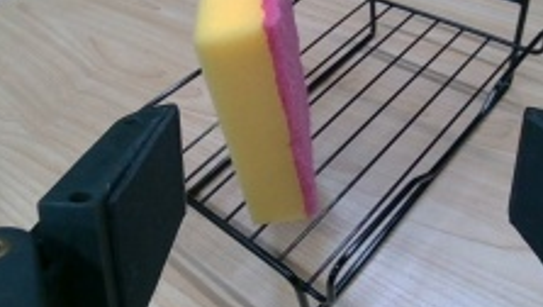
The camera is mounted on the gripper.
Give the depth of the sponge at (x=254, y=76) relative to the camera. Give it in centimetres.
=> Roughly 18 cm from the viewpoint.
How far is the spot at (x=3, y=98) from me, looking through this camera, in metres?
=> Approximately 0.42 m.
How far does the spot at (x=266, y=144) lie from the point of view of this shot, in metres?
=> Depth: 0.20 m.
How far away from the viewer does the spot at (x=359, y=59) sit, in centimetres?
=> 37 cm.
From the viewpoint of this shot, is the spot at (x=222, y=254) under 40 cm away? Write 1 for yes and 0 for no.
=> 1
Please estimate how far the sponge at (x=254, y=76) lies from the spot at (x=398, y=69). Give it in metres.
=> Looks like 0.20 m.
